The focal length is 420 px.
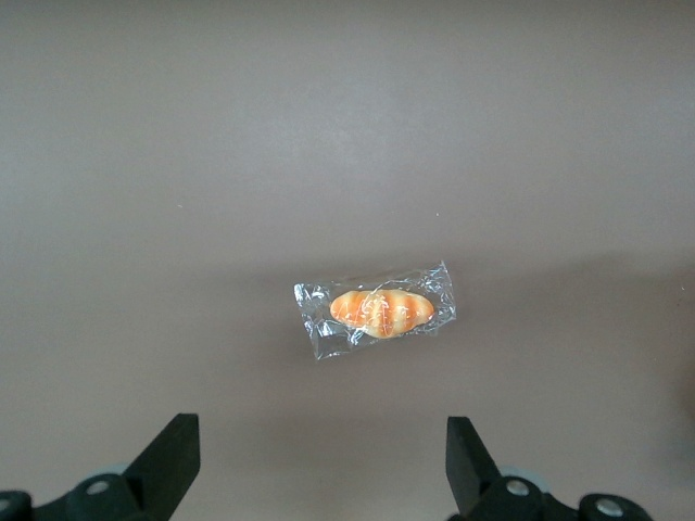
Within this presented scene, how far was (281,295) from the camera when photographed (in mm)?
569

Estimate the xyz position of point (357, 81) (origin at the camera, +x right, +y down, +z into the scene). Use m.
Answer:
(0.009, -0.230, 0.522)

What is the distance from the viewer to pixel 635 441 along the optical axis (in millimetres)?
607

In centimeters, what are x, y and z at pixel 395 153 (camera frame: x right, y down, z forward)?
(5.8, -14.4, 53.7)

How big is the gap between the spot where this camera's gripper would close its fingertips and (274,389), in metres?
0.45

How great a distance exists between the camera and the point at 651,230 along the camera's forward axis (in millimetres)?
554

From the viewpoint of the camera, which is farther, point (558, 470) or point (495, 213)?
point (558, 470)

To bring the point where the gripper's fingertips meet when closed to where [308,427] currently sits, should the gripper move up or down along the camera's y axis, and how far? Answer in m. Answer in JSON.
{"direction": "down", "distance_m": 0.177}

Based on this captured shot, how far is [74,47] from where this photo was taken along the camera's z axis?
514 mm

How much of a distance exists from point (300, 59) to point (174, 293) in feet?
1.13

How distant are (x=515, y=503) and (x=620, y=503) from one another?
2.4 cm

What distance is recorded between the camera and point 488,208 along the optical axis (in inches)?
21.62

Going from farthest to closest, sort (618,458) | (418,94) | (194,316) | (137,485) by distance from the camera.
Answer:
(618,458) → (194,316) → (418,94) → (137,485)

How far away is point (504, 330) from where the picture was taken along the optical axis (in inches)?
22.72

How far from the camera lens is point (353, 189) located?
545 mm

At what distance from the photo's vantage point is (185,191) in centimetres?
54.5

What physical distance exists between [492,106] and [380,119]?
14.1cm

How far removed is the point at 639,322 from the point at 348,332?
40.1 centimetres

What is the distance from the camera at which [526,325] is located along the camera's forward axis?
1.890ft

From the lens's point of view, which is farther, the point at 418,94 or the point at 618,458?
the point at 618,458

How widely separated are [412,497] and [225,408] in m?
0.30

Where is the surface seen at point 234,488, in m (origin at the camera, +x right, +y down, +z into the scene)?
(-0.172, 0.328, 0.618)

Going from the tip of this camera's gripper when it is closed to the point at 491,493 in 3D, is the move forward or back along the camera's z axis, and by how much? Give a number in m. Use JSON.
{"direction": "back", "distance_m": 0.059}

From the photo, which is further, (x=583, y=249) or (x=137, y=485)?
(x=583, y=249)

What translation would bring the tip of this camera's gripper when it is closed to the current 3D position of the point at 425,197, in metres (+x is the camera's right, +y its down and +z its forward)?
(0.109, -0.143, 0.383)

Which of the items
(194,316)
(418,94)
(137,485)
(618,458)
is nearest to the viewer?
(137,485)

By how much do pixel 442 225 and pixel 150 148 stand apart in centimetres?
38.9
